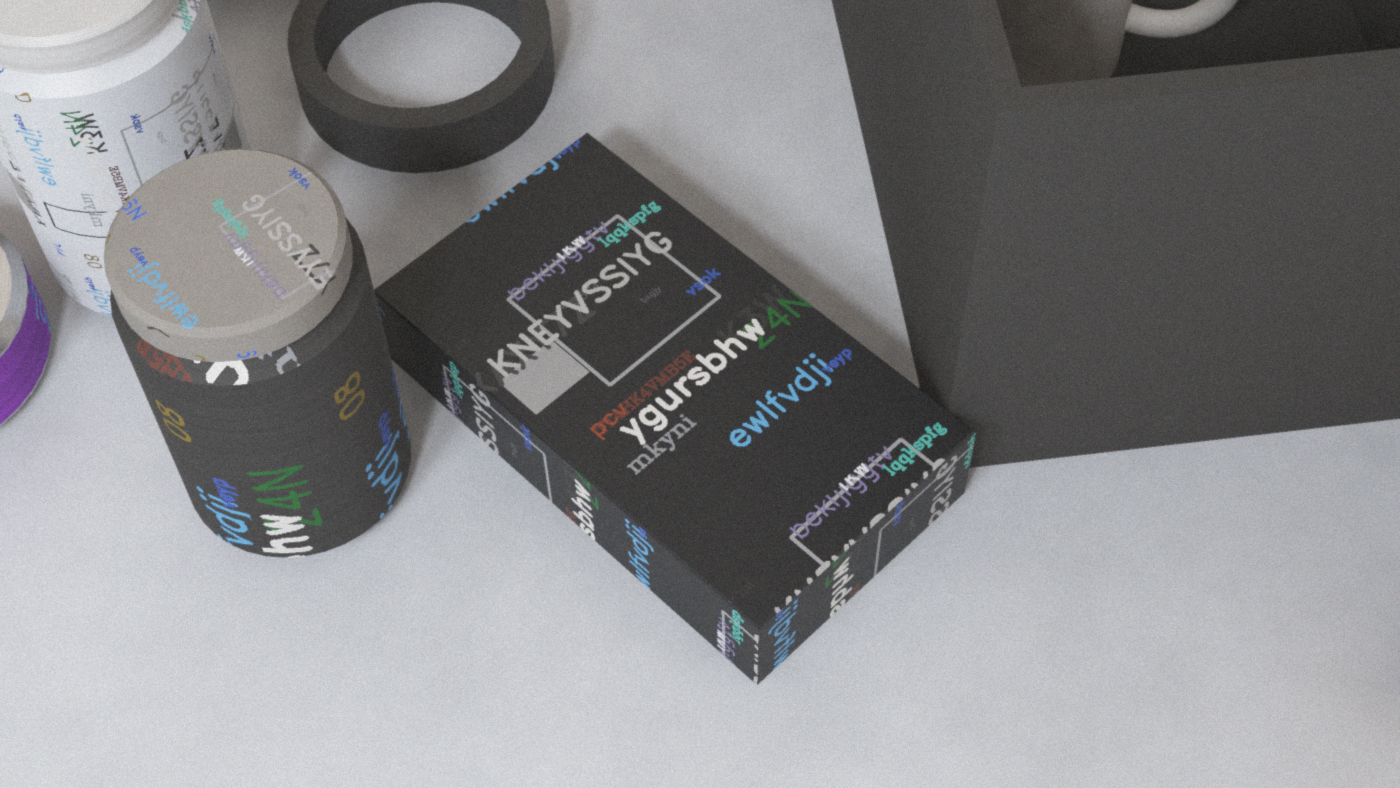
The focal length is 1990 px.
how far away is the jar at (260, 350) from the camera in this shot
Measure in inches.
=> 21.1
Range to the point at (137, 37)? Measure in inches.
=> 22.8
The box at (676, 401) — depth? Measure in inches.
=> 24.1
